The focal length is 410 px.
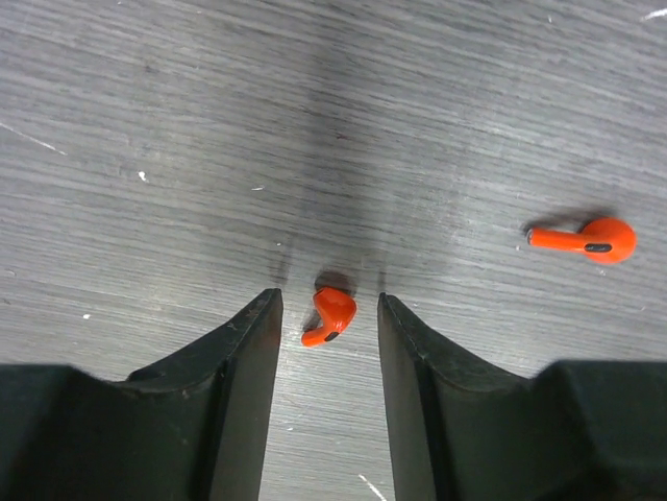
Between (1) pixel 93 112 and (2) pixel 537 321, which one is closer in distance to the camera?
(1) pixel 93 112

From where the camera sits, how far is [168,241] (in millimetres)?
144

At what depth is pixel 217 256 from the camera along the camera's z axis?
147 mm

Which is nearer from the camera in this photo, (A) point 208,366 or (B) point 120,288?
(A) point 208,366

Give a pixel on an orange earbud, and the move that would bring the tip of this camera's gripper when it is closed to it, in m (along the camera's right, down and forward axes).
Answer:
(332,315), offset (0.002, 0.006, -0.003)

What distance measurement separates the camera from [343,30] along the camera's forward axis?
0.106 meters

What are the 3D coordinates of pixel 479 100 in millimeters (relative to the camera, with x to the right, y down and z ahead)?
(42, -43, 115)

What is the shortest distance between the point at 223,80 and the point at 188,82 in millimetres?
10

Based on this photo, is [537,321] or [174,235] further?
[537,321]

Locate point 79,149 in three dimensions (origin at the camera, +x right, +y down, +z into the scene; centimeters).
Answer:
(-7.9, -3.2, 12.5)

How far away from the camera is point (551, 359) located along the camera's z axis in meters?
0.177

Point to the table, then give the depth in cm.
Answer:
[156, 125], 12.0 cm

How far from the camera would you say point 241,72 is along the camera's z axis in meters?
0.112

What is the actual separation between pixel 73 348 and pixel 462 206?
0.561 ft

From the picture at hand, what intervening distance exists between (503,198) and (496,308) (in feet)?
0.160

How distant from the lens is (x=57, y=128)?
0.121 meters

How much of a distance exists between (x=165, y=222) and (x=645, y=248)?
0.169 meters

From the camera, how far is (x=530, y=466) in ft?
0.141

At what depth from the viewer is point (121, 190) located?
13.3cm
